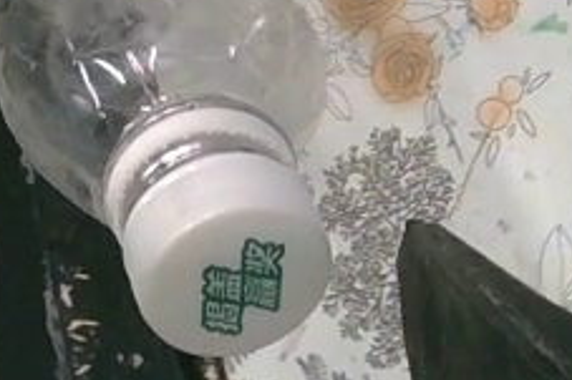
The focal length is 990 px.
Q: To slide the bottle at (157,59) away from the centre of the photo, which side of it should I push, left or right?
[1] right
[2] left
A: 1
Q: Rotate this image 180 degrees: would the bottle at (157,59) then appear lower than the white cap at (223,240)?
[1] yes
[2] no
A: 1
